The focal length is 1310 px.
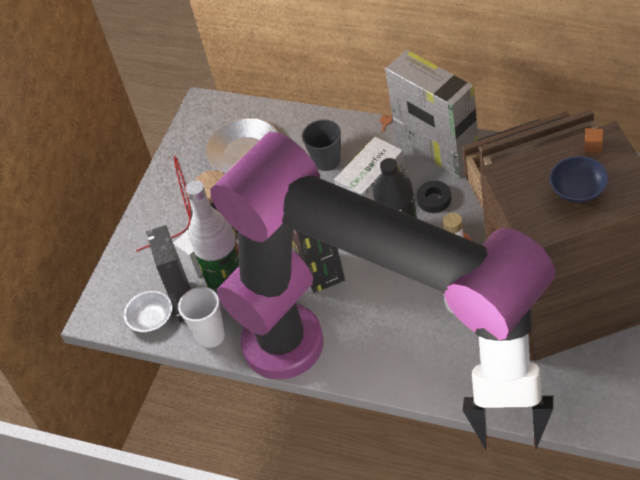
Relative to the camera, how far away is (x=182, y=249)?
2.375 m

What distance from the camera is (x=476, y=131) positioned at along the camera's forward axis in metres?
2.426

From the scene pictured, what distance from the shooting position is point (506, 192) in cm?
204.0

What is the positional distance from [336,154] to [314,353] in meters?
0.442

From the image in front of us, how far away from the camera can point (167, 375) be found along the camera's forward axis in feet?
10.611

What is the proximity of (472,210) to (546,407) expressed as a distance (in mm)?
597

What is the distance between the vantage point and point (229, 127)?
261.7cm

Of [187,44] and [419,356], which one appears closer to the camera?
[419,356]

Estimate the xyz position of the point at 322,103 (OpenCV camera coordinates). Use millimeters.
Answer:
(5, -293, 2808)

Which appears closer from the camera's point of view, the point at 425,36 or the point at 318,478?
the point at 425,36

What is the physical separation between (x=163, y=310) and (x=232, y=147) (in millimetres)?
399

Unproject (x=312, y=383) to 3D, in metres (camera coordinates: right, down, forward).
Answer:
(-0.013, 0.246, 2.243)

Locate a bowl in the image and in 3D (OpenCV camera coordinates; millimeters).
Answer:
(148,311), at (-313, 130, 2385)

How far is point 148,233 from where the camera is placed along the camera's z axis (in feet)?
7.471

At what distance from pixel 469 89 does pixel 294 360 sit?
57.4cm

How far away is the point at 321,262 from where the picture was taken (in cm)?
230.1

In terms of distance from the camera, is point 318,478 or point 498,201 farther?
point 318,478

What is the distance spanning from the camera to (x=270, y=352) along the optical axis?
2246 mm
